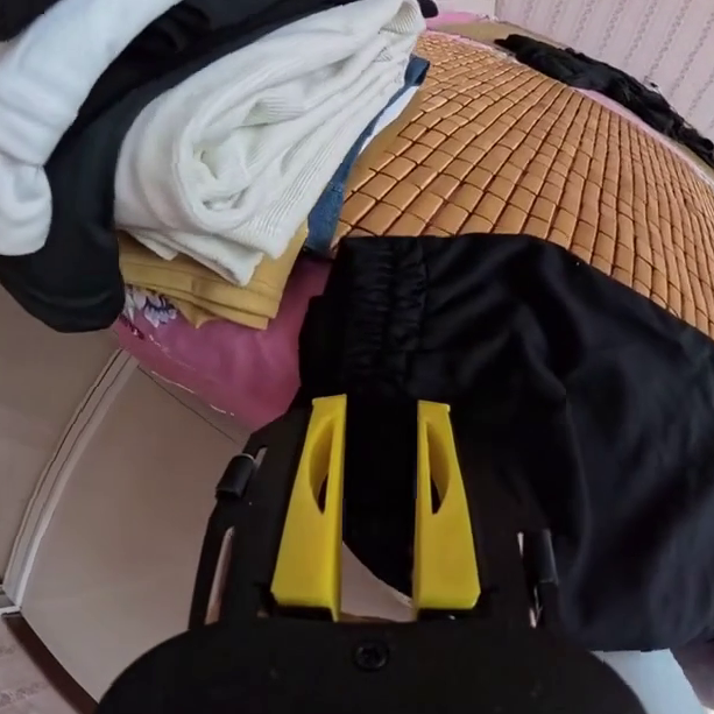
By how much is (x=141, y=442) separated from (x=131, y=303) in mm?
691

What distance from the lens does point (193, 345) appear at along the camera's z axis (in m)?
0.282

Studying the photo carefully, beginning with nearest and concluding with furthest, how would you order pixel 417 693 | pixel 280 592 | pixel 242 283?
pixel 417 693
pixel 280 592
pixel 242 283

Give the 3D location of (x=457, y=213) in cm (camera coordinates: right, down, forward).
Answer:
(9.5, -14.2, 29.9)

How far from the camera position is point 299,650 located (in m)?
0.041

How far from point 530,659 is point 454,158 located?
0.427 meters

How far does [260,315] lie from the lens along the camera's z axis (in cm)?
24.5

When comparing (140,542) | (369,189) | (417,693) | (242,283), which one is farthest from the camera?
(140,542)

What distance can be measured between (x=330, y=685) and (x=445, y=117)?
52.7cm

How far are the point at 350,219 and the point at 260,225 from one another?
0.120 m

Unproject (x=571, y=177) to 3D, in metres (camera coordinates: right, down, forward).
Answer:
(0.274, -0.247, 0.344)

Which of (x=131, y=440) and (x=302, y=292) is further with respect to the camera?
(x=131, y=440)

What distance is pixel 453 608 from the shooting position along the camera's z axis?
0.053 metres

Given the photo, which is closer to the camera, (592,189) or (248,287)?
(248,287)

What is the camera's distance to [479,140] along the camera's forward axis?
357 mm

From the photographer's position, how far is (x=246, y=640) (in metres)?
0.042

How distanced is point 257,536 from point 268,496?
0.040 ft

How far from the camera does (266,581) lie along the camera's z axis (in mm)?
58

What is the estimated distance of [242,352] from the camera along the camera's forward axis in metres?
0.260

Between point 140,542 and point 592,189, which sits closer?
point 592,189

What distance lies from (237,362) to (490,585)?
0.249 metres

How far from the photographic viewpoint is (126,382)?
86.2 cm

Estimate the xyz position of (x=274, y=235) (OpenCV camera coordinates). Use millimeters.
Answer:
(-53, -77, 200)
